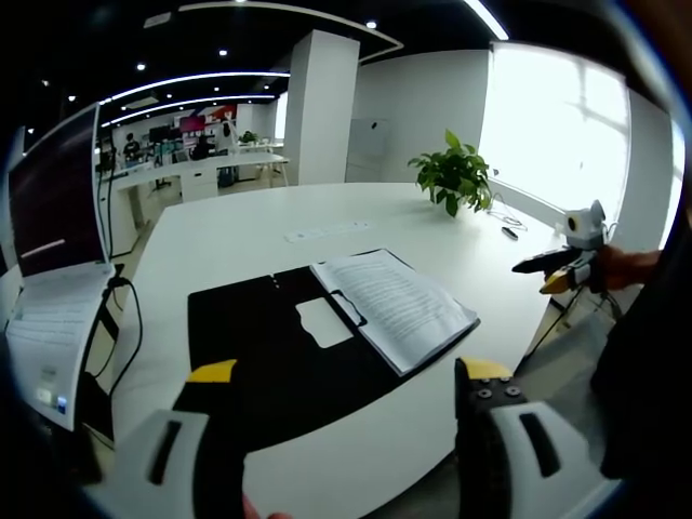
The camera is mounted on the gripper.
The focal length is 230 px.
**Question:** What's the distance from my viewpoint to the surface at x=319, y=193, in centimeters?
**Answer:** The depth of the surface at x=319, y=193 is 106.4 centimeters.

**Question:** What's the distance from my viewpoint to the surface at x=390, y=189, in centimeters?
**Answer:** The depth of the surface at x=390, y=189 is 128.3 centimeters.

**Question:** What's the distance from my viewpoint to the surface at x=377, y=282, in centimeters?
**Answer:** The depth of the surface at x=377, y=282 is 45.8 centimeters.

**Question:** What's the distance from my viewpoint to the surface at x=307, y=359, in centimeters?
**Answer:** The depth of the surface at x=307, y=359 is 29.8 centimeters.

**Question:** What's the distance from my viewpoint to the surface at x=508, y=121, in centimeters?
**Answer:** The depth of the surface at x=508, y=121 is 163.3 centimeters.

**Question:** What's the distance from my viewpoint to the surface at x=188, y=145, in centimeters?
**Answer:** The depth of the surface at x=188, y=145 is 336.6 centimeters.

